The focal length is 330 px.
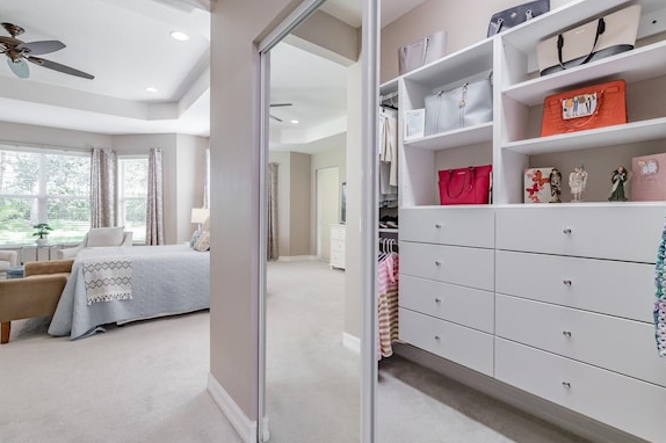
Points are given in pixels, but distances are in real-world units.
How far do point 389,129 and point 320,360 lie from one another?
45.4 inches

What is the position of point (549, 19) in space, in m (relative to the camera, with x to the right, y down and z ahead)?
(0.96, -0.90, 1.43)

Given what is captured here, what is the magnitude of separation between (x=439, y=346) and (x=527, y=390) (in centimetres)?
42

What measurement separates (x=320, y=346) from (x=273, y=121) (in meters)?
1.10

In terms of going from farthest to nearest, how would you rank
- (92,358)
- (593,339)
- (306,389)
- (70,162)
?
(70,162), (92,358), (306,389), (593,339)

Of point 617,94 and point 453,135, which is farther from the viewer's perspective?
point 453,135

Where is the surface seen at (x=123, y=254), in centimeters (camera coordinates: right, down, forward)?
(-222, 35, 354)

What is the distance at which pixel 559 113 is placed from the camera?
4.85ft

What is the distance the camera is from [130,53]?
141 inches

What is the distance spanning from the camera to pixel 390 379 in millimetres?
1717

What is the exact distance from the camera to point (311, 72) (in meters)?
1.49

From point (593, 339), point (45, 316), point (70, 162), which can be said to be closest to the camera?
point (593, 339)

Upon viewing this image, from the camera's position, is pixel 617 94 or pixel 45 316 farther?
pixel 45 316

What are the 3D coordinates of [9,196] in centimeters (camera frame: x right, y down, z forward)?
(-525, -41, 544)

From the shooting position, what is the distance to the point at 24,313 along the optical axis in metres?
2.88

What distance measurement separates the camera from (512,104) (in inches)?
64.1

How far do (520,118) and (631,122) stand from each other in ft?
1.46

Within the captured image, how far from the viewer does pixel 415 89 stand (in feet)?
5.87

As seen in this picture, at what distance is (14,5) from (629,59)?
4241mm

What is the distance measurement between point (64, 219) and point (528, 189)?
7168mm

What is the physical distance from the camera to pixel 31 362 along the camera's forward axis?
8.07ft

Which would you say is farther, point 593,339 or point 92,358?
point 92,358

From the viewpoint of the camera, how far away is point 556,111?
149cm
